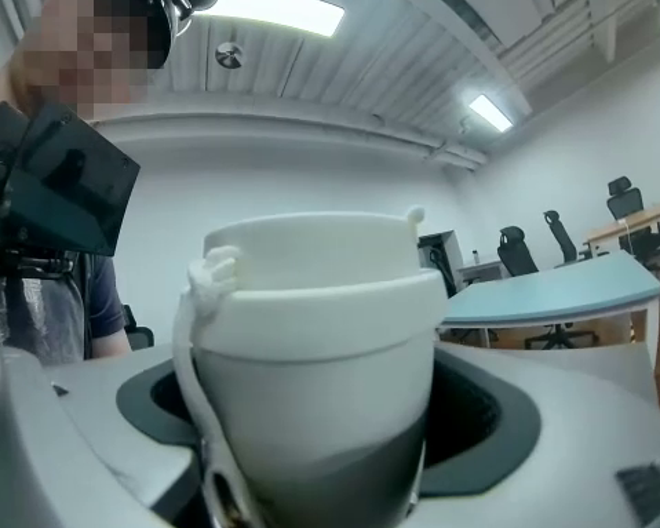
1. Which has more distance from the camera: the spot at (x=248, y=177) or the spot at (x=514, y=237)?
spot at (x=248, y=177)
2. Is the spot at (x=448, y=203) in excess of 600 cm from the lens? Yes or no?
no
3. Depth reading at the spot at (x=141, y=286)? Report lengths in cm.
126
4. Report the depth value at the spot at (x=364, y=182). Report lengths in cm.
243
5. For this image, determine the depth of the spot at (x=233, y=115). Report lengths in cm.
123
